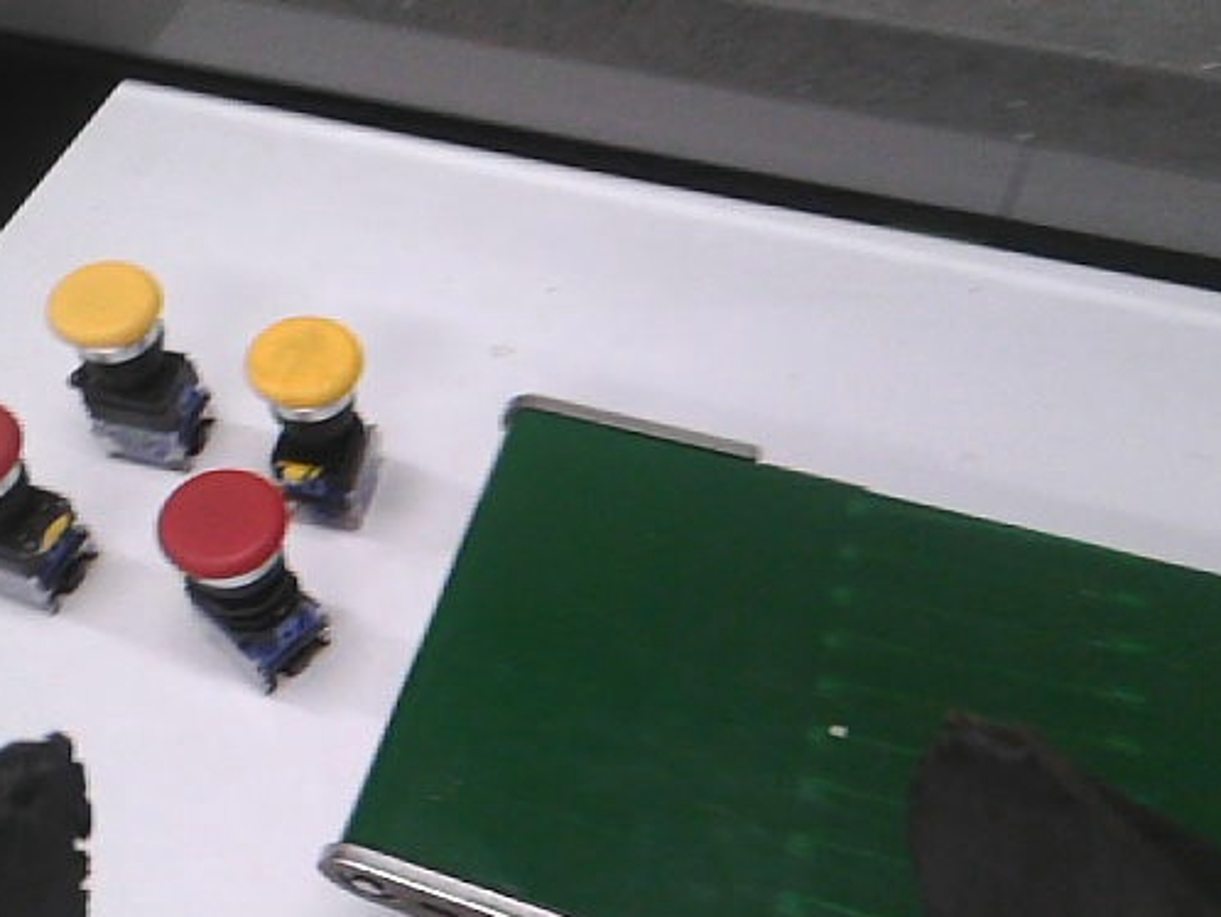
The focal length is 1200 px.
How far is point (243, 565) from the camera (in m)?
0.344
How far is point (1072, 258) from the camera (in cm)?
50.7
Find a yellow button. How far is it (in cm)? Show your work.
Pixel: (109, 305)
Endpoints: (47, 305), (163, 305)
Size in pixels = 163 - 47 = 116 px
Actual size ≈ 3.8 cm
Depth = focal length · actual size / size in pixels = 1200 · 3.8 / 116 = 39.3 cm
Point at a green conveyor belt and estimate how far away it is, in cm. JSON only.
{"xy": [690, 668], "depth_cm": 32.6}
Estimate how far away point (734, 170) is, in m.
0.529
